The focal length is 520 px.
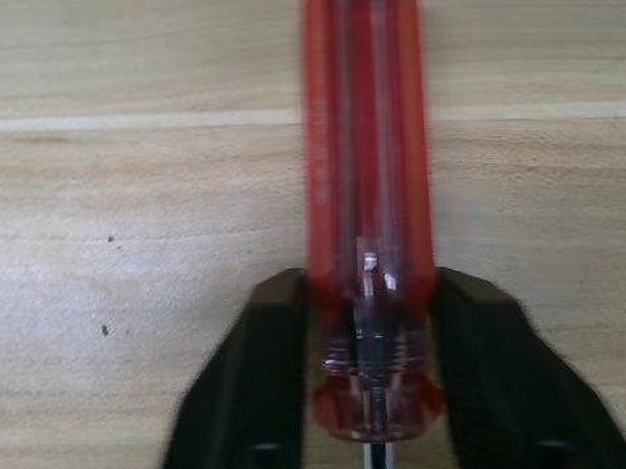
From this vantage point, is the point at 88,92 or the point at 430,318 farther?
the point at 88,92

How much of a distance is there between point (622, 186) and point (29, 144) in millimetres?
126

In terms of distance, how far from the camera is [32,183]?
11.1 centimetres

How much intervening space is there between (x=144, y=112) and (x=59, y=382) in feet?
0.192

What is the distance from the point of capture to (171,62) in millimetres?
113

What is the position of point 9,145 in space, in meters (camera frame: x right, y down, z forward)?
(-0.065, -0.019, 0.112)

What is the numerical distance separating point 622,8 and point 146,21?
0.104 metres

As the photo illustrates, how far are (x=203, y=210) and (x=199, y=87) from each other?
27 mm

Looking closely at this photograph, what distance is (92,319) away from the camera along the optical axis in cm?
10.7

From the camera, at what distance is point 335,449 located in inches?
4.02

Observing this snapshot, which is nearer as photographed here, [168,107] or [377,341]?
[377,341]

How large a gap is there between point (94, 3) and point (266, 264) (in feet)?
0.230

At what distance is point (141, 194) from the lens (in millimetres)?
110

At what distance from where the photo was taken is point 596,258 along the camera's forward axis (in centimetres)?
10.4

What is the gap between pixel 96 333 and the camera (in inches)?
4.18

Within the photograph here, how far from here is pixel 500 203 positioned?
4.19 inches

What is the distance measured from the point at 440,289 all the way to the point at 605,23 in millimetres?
73

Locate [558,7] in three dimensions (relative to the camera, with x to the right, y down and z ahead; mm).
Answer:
(53, -50, 111)

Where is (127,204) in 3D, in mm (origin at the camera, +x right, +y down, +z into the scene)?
(-39, -6, 109)

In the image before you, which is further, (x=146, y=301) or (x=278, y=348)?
(x=146, y=301)

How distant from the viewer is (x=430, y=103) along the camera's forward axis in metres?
0.109
